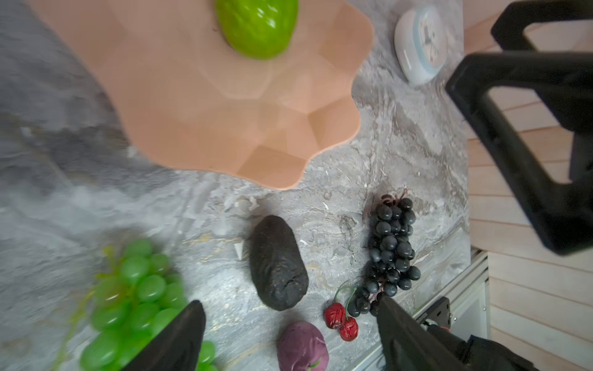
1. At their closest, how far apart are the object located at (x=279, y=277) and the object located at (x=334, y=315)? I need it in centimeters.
Roughly 9.0cm.
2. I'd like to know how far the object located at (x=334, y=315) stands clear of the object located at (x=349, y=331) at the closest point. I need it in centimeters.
Roughly 1.2cm.
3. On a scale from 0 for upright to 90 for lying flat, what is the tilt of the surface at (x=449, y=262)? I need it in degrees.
Roughly 90°.
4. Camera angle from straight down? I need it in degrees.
Roughly 30°.
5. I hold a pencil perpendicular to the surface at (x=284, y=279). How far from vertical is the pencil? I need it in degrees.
Roughly 4°.
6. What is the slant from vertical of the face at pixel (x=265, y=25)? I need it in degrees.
Roughly 50°.
